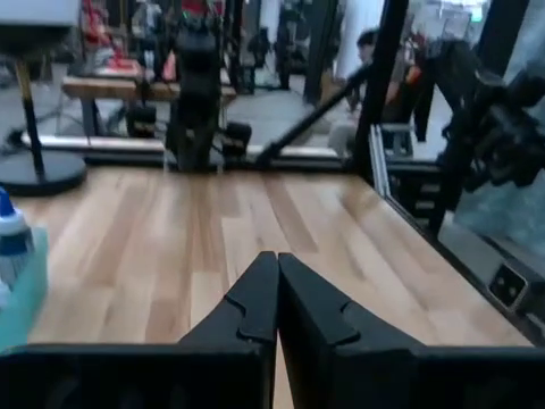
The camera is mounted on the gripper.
**Distance of pixel (378, 242) from camera < 1 meter?
a. Yes
b. No**
a

**Distance of pixel (38, 384) from camera < 0.02 meters?
a. Yes
b. No**
b

**Distance of pixel (439, 323) from camera < 0.3 meters?
a. No
b. Yes**
a

**Distance of pixel (286, 268) from camera < 0.22 meters?
a. Yes
b. No**
a

